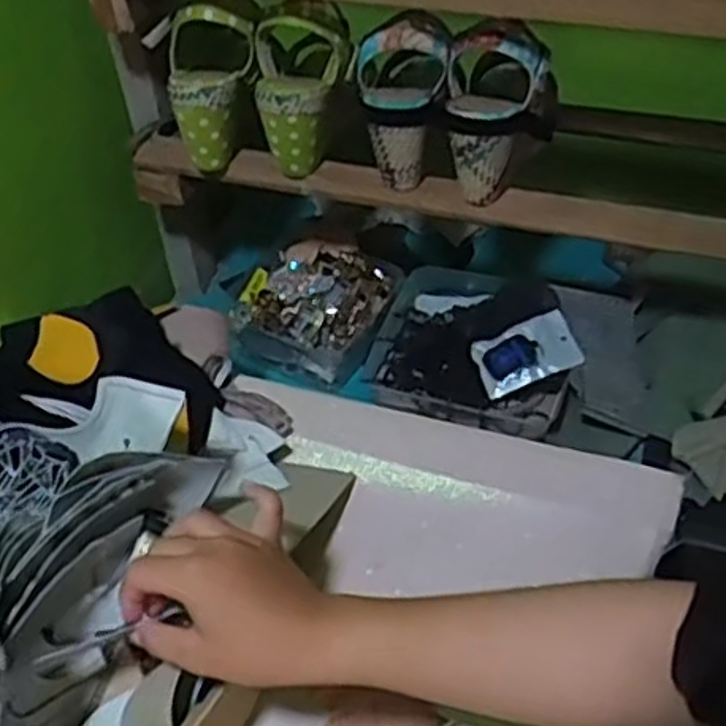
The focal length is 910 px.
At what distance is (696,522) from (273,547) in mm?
466

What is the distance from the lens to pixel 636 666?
44.2 cm

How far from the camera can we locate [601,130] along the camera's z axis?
860mm

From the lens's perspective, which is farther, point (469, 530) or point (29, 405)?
point (469, 530)

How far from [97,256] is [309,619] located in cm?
63.3

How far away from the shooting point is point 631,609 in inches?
17.63

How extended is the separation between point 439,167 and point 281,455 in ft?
0.936

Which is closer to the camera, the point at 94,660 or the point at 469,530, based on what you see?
the point at 94,660

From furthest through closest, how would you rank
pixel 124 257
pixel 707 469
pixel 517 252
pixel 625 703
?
1. pixel 517 252
2. pixel 124 257
3. pixel 707 469
4. pixel 625 703

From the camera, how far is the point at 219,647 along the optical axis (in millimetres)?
472

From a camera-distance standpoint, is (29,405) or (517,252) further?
(517,252)

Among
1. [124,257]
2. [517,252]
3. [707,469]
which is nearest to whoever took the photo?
[707,469]

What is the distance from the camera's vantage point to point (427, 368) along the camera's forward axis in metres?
0.913

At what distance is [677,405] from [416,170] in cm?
36.3

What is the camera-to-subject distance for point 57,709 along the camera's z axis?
55.0 centimetres

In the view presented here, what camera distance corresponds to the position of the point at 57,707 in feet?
1.805

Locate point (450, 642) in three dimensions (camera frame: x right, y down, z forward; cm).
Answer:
(4.5, 14.2, 46.1)

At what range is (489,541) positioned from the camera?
2.273ft

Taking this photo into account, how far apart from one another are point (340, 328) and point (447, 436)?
0.258m

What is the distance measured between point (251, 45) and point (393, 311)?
0.323 meters

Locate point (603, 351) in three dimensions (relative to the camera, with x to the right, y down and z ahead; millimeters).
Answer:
(240, -12, 911)

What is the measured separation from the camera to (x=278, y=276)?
100.2 cm

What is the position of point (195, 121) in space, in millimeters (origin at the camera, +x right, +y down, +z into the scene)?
(-146, -211, 789)
